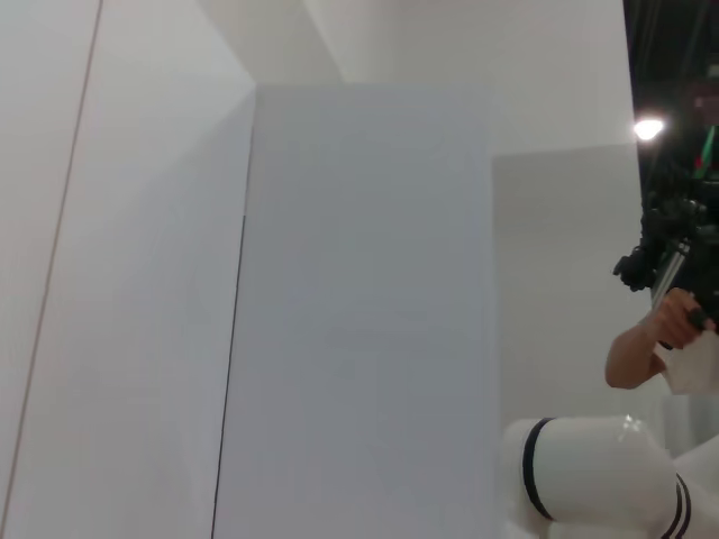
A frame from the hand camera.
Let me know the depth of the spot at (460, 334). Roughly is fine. 100 centimeters
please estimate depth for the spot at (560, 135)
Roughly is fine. 209 centimeters
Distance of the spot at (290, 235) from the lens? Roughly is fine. 110 centimeters
